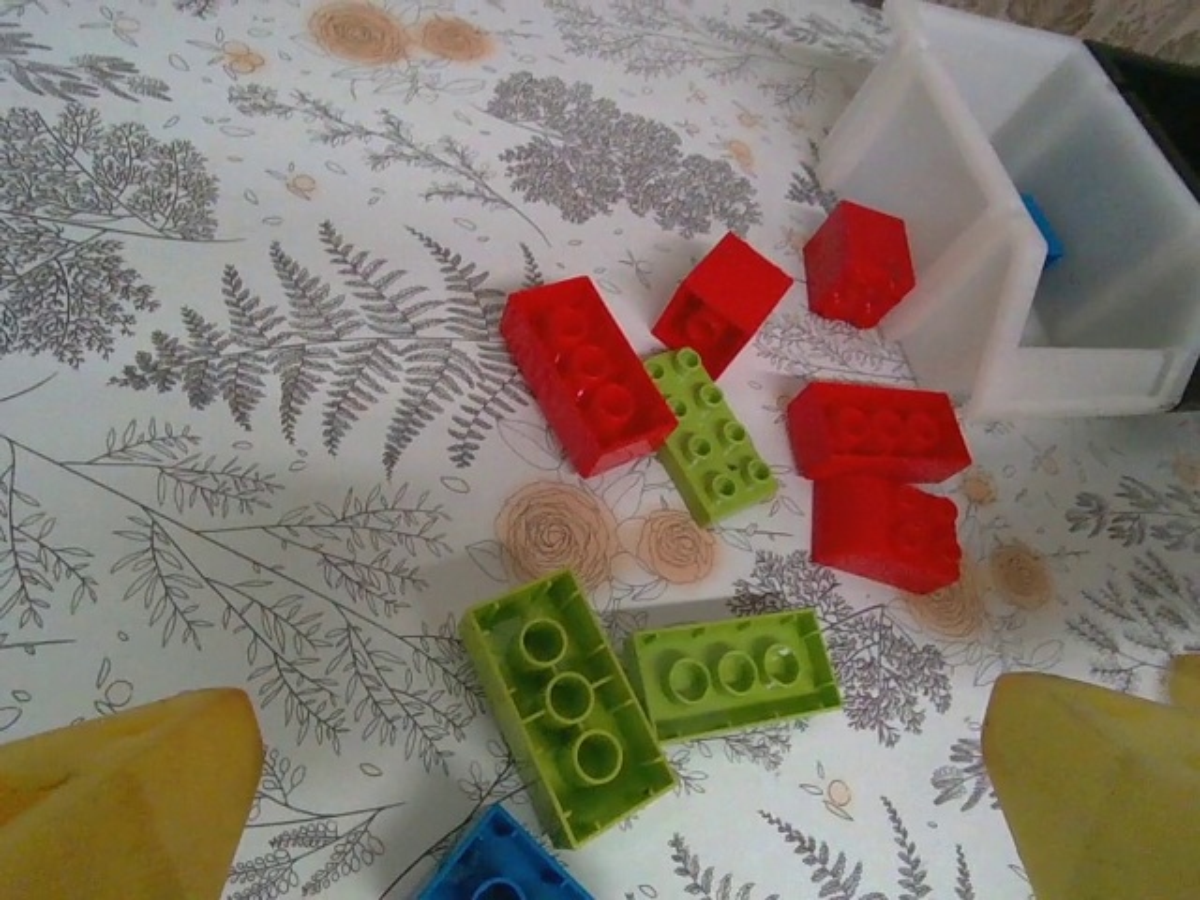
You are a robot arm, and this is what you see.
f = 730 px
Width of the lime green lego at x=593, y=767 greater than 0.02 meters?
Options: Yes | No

Yes

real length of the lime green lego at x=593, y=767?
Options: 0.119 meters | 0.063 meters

0.063 meters

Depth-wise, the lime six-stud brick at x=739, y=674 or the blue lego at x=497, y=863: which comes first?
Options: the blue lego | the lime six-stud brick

the blue lego

